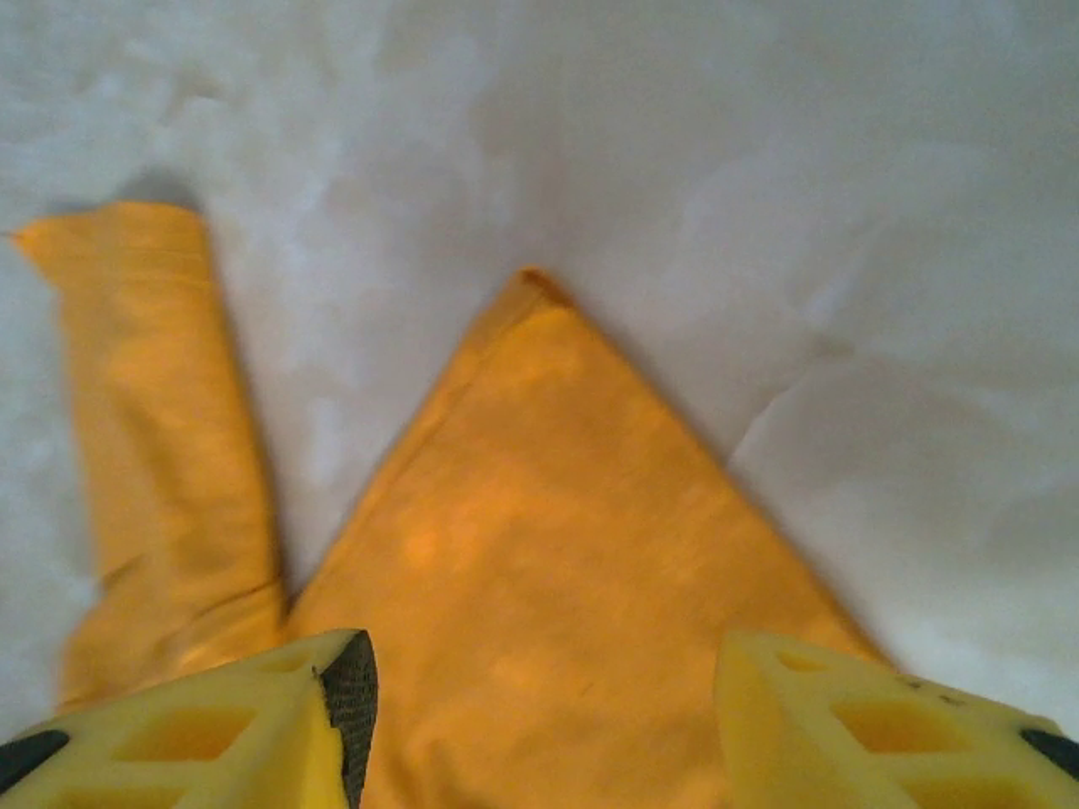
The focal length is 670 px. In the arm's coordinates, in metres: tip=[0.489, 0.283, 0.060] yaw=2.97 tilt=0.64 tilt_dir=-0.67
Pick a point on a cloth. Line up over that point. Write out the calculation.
Cloth: at (548, 557)
Going straight down, the gripper lands at: (661, 564)
Offset right in the image: about -0.025 m
Offset up in the image: about -0.004 m
Image right, in the arm's axes = (cos(yaw), sin(yaw)) = (cos(2.97), sin(2.97)) = (-0.985, 0.171)
Image up, in the arm's axes = (-sin(yaw), cos(yaw)) = (-0.171, -0.985)
Move = offset right * image right + offset up * image up = -0.025 * (-0.985, 0.171) + (-0.004) * (-0.171, -0.985) = (0.025, 0.000) m
Goal = tip + move = (0.489, 0.283) + (0.025, 0.000) = (0.514, 0.283) m
Length of the move = sqrt(0.025^2 + 0.000^2) = 0.025 m
Lined up already (within 0.02 m)? 0.025 >= 0.02, so no
